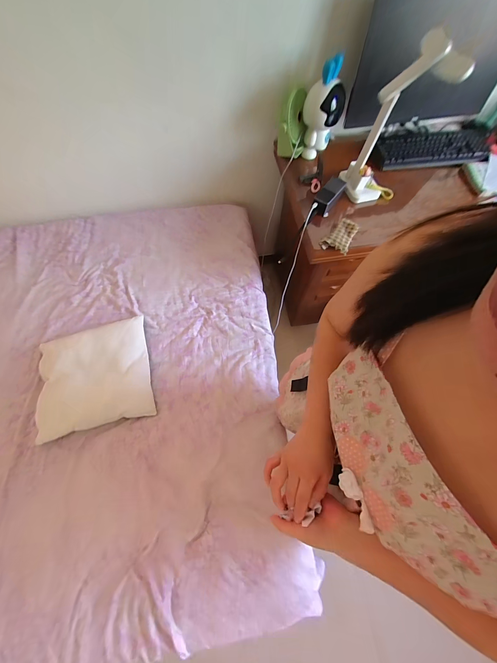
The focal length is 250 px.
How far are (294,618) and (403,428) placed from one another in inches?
31.13

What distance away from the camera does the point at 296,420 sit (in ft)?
2.14

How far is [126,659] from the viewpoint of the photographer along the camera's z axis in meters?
0.62

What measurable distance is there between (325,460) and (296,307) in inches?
38.43

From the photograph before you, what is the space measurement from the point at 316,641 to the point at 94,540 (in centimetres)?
209.6

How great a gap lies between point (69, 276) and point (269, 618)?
1387 mm

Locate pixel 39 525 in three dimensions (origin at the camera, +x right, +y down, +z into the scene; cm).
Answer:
(-60.5, 56.1, 73.9)

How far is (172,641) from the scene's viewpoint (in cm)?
62.8

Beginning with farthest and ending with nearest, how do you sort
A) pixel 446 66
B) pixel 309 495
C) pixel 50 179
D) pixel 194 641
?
1. pixel 50 179
2. pixel 194 641
3. pixel 446 66
4. pixel 309 495

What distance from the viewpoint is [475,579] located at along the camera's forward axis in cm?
20.8

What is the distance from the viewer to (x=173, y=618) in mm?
643

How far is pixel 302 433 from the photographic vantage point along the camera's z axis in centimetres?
43.3

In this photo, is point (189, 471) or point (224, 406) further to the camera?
point (224, 406)

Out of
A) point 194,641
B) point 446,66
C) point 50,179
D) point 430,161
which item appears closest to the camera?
point 446,66

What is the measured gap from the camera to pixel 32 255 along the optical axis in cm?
116.5

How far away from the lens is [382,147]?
2.882ft

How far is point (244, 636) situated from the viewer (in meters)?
0.65

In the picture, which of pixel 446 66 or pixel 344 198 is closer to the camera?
pixel 446 66

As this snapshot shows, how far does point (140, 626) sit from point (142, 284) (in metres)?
1.05

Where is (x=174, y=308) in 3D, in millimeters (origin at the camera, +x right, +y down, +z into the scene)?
(-296, -93, 1025)

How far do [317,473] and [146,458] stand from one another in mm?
594

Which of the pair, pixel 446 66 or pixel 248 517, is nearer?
pixel 446 66

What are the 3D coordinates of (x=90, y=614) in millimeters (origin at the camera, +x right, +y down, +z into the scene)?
(-405, 726, 655)
